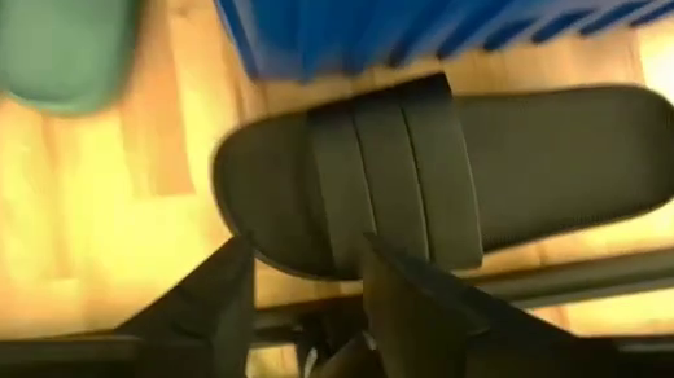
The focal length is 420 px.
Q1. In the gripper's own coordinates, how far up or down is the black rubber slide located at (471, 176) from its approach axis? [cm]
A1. Down by 2.1 centimetres.

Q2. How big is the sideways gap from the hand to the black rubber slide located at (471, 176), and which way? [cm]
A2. Right by 8.9 centimetres.

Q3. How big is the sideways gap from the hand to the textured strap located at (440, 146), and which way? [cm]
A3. Right by 7.4 centimetres.

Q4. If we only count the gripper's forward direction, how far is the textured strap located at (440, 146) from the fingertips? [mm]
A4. 116 millimetres.

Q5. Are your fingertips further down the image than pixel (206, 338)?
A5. No.

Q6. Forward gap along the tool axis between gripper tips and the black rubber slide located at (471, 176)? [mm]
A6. 109 millimetres.

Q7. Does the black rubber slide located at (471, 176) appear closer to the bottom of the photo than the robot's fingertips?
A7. No.

